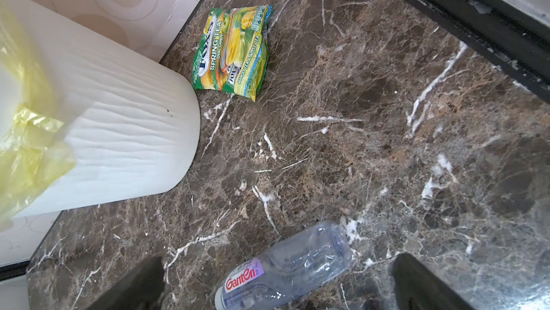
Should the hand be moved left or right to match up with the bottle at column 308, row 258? Easy: right.
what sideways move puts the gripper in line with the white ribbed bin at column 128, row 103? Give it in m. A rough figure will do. 0.19 meters left.
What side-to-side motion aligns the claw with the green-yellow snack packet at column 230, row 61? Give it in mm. For the green-yellow snack packet at column 230, row 61: 66 millimeters left.
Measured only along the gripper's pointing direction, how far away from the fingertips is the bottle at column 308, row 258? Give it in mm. 99 millimeters from the fingertips.
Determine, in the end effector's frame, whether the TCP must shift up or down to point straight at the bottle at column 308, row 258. In the tool frame, pointing straight at the bottle at column 308, row 258 requires the gripper to move down.
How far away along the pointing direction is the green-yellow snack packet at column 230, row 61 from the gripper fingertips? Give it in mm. Approximately 294 millimeters.
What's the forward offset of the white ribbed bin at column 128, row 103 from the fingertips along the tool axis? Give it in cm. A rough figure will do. 22 centimeters forward.
